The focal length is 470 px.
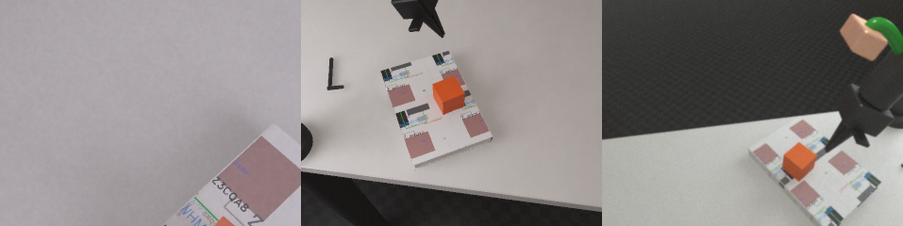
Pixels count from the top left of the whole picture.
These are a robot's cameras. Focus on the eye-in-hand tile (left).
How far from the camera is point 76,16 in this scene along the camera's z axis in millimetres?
393

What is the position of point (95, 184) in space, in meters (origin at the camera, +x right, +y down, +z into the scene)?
(-0.039, 0.051, 0.332)

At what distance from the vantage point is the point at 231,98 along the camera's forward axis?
358 mm

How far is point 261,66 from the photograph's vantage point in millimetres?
369

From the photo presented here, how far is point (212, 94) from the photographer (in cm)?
35.9

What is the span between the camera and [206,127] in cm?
34.9

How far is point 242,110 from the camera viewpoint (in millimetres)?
354

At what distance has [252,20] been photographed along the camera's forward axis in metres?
0.39

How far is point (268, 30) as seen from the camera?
382 mm

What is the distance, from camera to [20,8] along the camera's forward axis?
0.40 m
